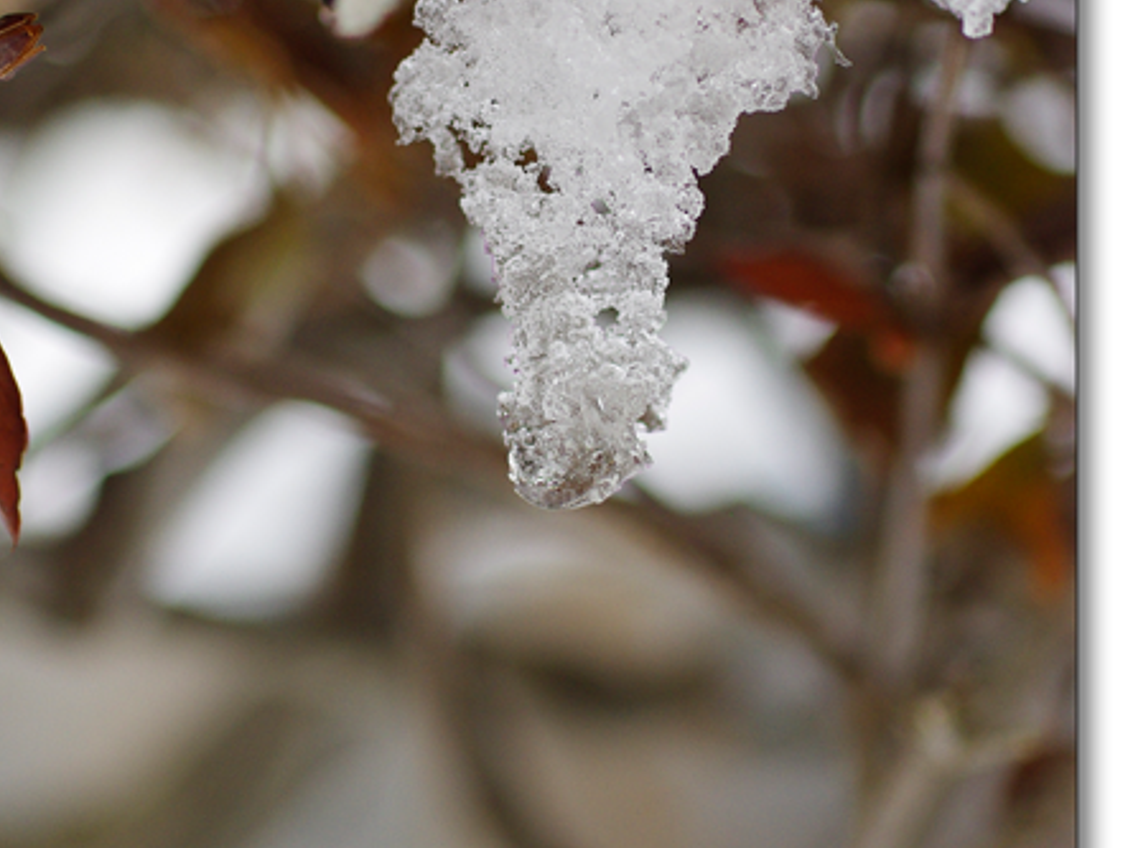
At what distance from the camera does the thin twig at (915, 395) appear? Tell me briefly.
From the viewpoint of this photo, the thin twig at (915, 395) is 19.2 centimeters away.
